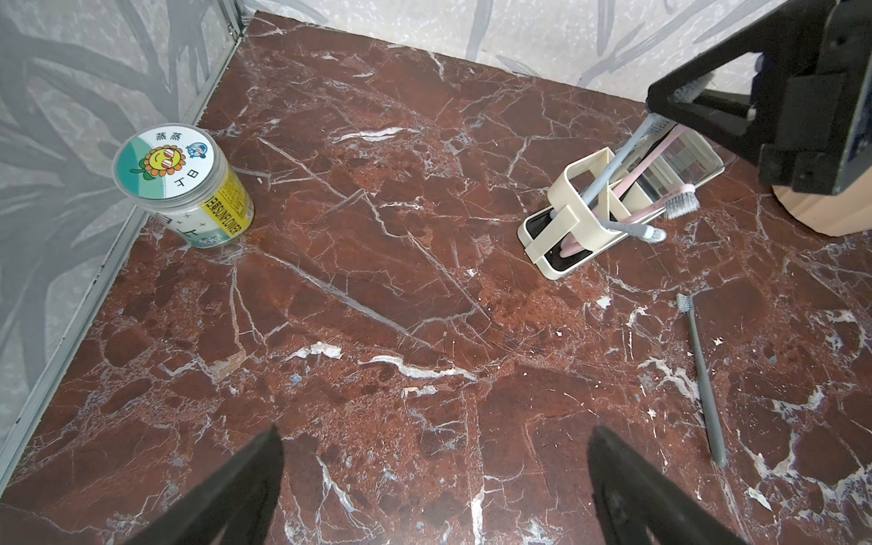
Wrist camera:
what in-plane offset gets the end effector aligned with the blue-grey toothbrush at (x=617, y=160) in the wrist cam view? 165 mm right, 47 mm up
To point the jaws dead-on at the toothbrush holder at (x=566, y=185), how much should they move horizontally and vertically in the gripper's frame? 130 mm right, 22 mm up
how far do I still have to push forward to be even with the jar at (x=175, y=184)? approximately 206 mm
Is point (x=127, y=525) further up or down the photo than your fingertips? down
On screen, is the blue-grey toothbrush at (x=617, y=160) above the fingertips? yes
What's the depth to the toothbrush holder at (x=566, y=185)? approximately 301 mm
